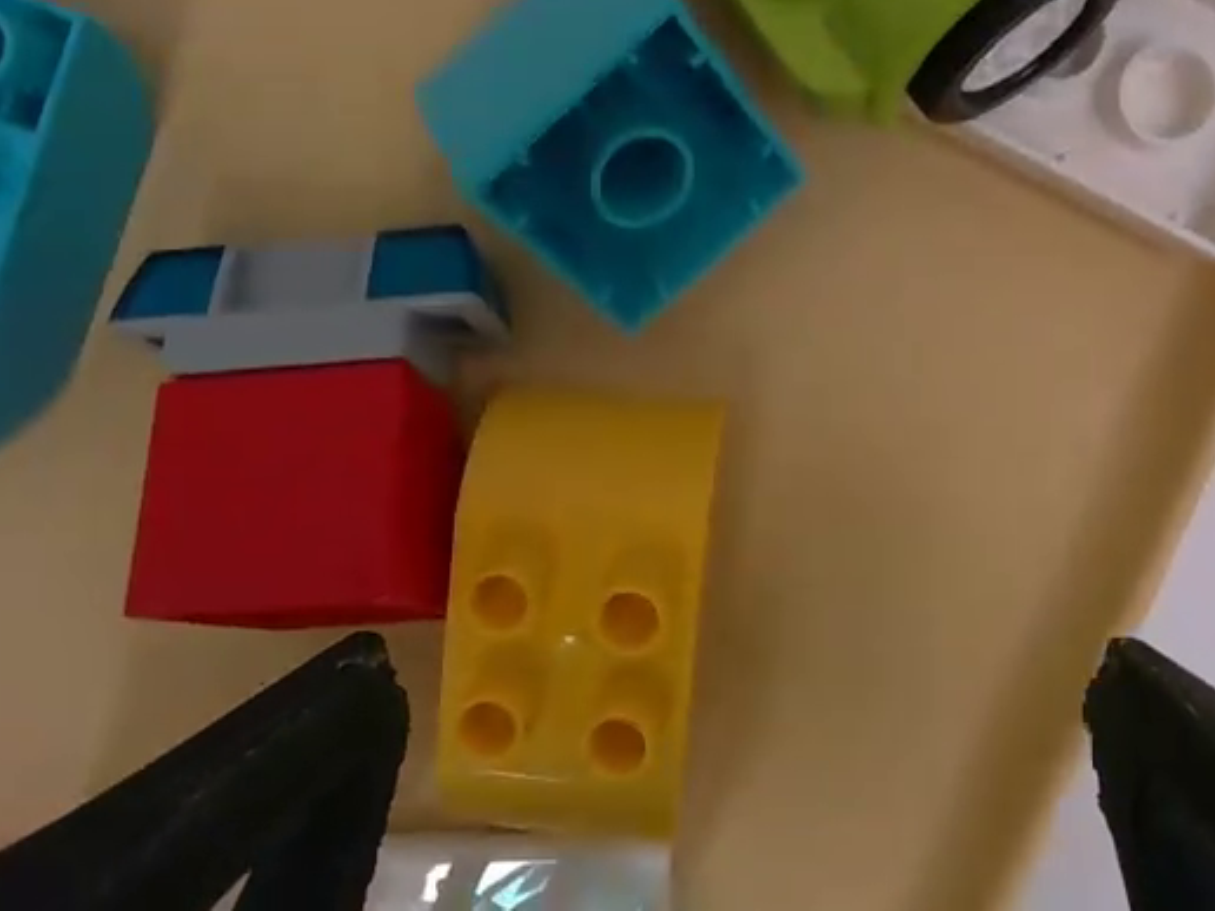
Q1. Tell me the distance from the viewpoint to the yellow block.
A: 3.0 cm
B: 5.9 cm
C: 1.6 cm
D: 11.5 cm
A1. D

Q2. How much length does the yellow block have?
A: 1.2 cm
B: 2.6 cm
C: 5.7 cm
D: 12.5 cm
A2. C

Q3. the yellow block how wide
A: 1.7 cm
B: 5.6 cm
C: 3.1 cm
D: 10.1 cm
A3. C

